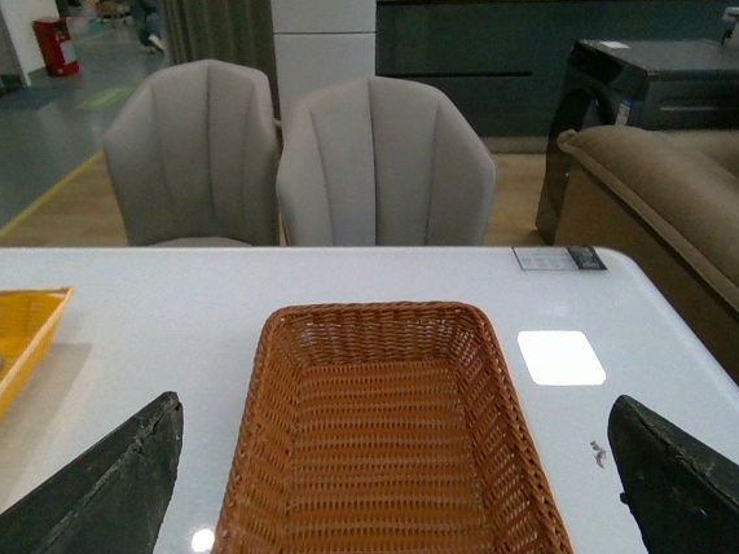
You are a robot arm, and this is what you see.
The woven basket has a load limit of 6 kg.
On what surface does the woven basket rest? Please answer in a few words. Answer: A smooth white tabletop
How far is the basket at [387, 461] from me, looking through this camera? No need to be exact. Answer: It's 47 cm away.
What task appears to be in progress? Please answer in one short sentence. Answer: The gripper appears to be positioned over an empty basket, possibly to place items in it or to move it.
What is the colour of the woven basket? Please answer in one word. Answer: Brown
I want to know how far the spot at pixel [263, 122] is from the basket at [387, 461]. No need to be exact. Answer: Roughly 96 cm in a straight line.
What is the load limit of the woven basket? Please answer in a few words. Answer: 6 kg
